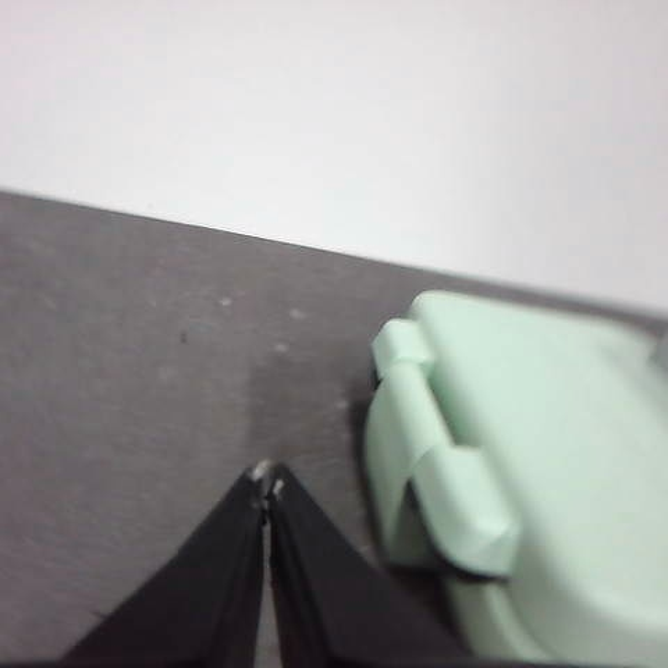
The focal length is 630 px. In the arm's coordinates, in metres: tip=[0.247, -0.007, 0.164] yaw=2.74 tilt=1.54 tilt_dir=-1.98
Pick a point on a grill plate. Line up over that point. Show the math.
Grill plate: pixel (550, 487)
Going straight down, the gripper lands: below the picture
Gap right in the picture ≈ 0.124 m
Gap up in the picture ≈ 0.102 m
Picture right, in the arm's axes = (cos(yaw), sin(yaw)) = (cos(2.74), sin(2.74)) = (-0.920, 0.391)
Picture up, in the arm's axes = (-sin(yaw), cos(yaw)) = (-0.391, -0.920)
Move = gap right × picture right + gap up × picture up = 0.124 × (-0.920, 0.391) + 0.102 × (-0.391, -0.920) = (-0.154, -0.045) m
Target = tip + move = (0.247, -0.007) + (-0.154, -0.045) = (0.093, -0.052) m
Distance to move = √((-0.154)² + (-0.045)²) = 0.160 m
Already lined up (within 0.02 m)? 0.160 ≥ 0.02, so no
